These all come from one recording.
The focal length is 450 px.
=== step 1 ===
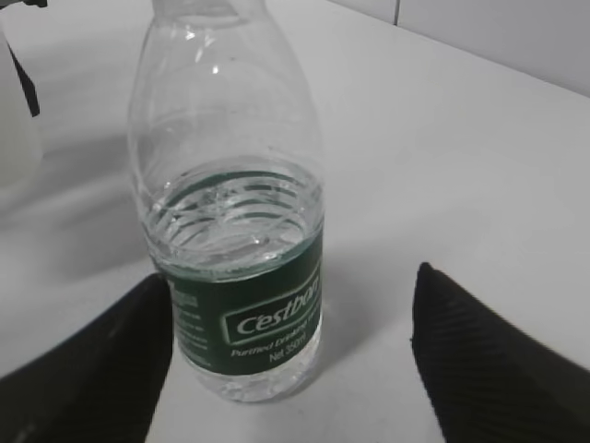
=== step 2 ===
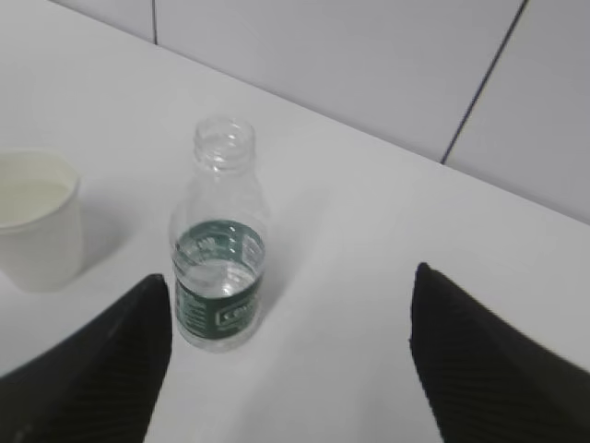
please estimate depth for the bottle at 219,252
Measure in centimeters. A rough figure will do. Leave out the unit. 26
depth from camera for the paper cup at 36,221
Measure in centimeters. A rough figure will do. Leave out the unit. 28
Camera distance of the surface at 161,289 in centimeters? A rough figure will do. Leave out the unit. 11
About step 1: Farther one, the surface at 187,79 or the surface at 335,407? surface at 187,79
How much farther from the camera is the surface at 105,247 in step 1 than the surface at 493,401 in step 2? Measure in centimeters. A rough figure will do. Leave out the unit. 19
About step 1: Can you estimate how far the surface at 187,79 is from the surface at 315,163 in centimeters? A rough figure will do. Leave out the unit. 20
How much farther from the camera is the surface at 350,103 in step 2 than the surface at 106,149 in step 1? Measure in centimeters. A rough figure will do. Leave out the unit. 17
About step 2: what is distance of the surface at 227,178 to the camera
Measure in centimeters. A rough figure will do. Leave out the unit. 22
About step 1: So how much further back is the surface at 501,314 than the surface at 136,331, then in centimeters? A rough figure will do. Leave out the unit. 13
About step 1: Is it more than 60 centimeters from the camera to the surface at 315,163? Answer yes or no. No
